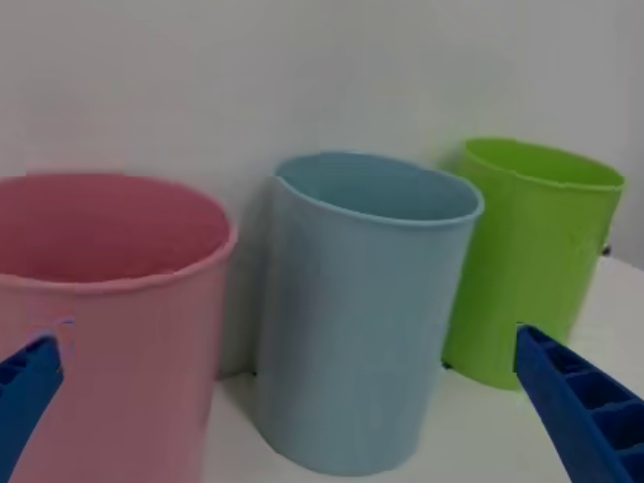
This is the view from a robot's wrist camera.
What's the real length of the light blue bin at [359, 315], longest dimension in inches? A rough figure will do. 11 inches.
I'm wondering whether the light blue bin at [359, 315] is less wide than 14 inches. Yes.
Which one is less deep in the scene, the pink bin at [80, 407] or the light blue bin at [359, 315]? The pink bin.
